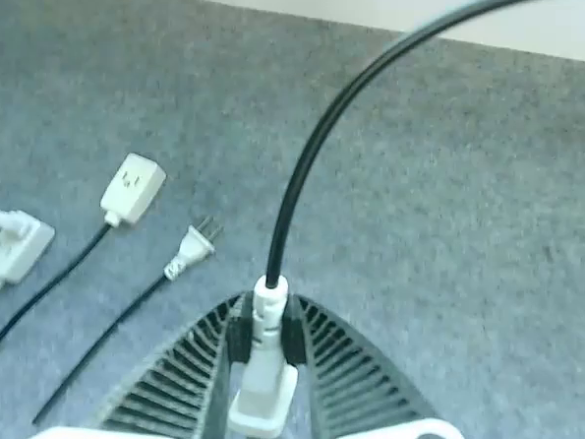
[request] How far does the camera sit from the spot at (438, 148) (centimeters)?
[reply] Relative to the camera, the spot at (438, 148) sits at a depth of 33.7 cm.
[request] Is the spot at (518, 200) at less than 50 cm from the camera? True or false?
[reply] true
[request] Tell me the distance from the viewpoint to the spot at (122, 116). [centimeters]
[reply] The spot at (122, 116) sits 41.2 cm from the camera.
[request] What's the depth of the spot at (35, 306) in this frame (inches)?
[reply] The camera is separated from the spot at (35, 306) by 14.0 in.
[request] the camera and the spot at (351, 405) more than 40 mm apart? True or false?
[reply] true
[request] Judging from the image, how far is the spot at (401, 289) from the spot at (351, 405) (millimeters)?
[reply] The segment joining the spot at (401, 289) and the spot at (351, 405) has a length of 225 mm.
